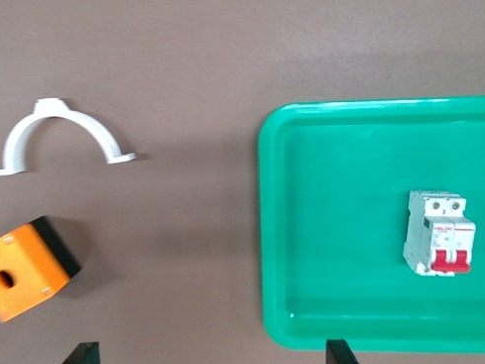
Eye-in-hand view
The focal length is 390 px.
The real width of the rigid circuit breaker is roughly 2.4 inches.
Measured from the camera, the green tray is 15.3 inches away.
